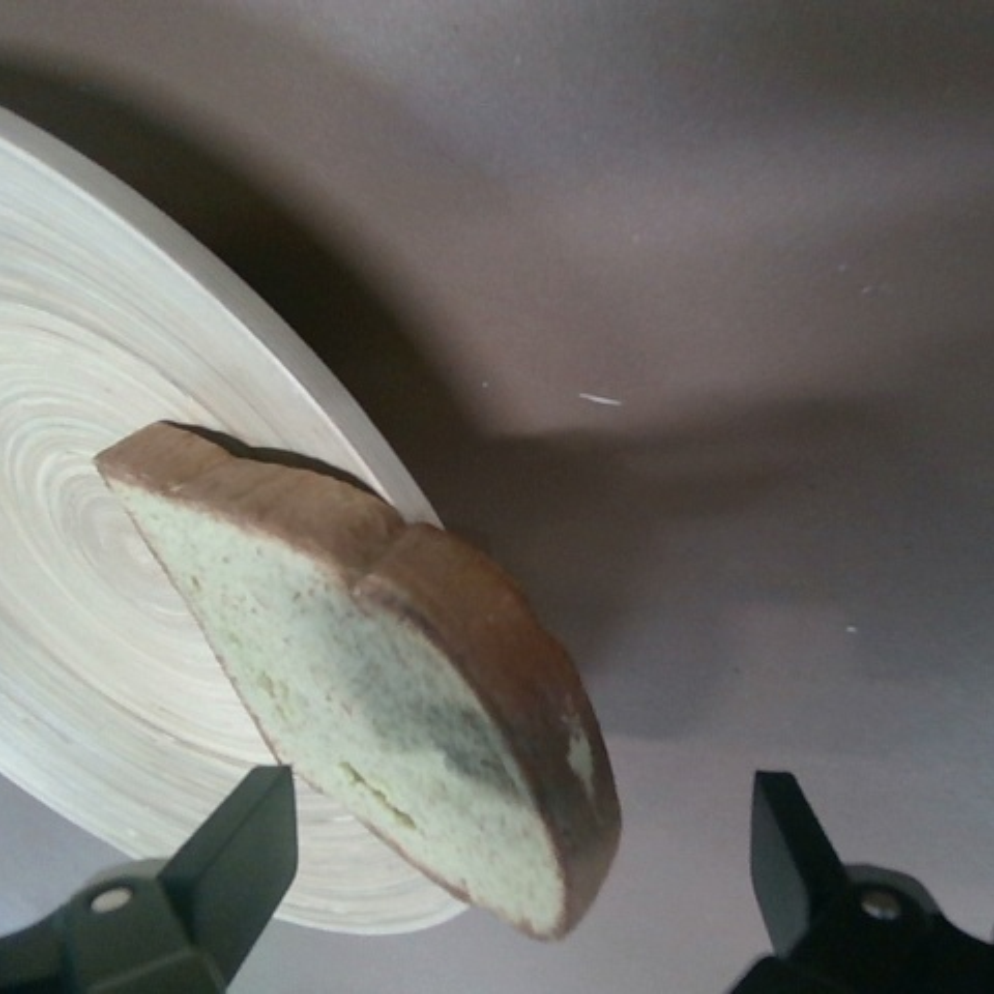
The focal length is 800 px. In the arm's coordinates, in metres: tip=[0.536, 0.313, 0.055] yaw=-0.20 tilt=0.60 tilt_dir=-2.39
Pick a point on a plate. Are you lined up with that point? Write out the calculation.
Plate: pixel (79, 322)
Going straight down, the gripper lands at: (532, 791)
Gap right in the image ~ -0.144 m
Gap up in the image ~ 0.066 m
Image right, in the arm's axes = (cos(yaw), sin(yaw)) = (cos(-0.20), sin(-0.20)) = (0.980, -0.199)
Image up, in the arm's axes = (-sin(yaw), cos(yaw)) = (0.199, 0.980)
Move = gap right * image right + gap up * image up = -0.144 * (0.980, -0.199) + 0.066 * (0.199, 0.980) = (-0.128, 0.093) m
New position = tip + move = (0.536, 0.313) + (-0.128, 0.093) = (0.408, 0.406) m
Distance to move = sqrt((-0.128)**2 + 0.093**2) = 0.158 m
Lined up (within 0.02 m)? 0.158 >= 0.02, so no
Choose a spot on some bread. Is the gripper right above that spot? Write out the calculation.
Bread: pixel (394, 667)
Going straight down, the gripper lands at: (532, 791)
Gap right in the image ~ -0.027 m
Gap up in the image ~ 0.028 m
Image right, in the arm's axes = (cos(yaw), sin(yaw)) = (cos(-0.20), sin(-0.20)) = (0.980, -0.199)
Image up, in the arm's axes = (-sin(yaw), cos(yaw)) = (0.199, 0.980)
Move = gap right * image right + gap up * image up = -0.027 * (0.980, -0.199) + 0.028 * (0.199, 0.980) = (-0.021, 0.033) m
New position = tip + move = (0.536, 0.313) + (-0.021, 0.033) = (0.515, 0.346) m
Distance to move = sqrt((-0.021)**2 + 0.033**2) = 0.039 m
Lined up (within 0.02 m)? 0.039 >= 0.02, so no
